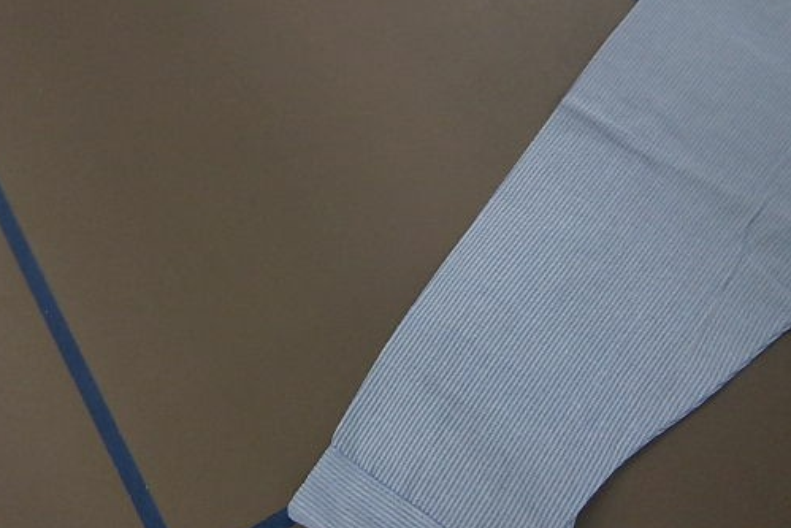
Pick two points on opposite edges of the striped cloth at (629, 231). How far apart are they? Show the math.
Physical span: about 16.8 cm
Endpoints: (528, 150), (769, 343)
Span in the image = sqrt((769 - 528)^2 + (343 - 150)^2) = 309 px
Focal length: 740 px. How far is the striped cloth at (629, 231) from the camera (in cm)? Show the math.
Distance from the camera = focal length * physical span / span in the image = 740 * 16.8 / 309 = 40.2 cm
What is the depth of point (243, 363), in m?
0.402
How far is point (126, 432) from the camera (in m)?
0.393
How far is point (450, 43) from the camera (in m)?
0.450
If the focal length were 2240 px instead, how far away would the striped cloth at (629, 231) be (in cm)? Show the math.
Distance from the camera = focal length * physical span / span in the image = 2240 * 16.8 / 309 = 121.8 cm
